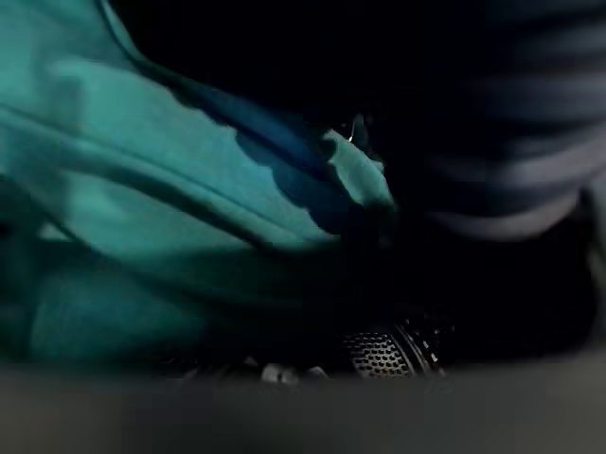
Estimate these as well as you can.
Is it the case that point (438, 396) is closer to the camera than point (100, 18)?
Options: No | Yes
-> Yes
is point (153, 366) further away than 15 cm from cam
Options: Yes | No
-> No
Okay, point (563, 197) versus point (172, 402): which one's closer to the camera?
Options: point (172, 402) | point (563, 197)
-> point (172, 402)
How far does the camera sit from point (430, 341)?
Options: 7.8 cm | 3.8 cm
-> 7.8 cm
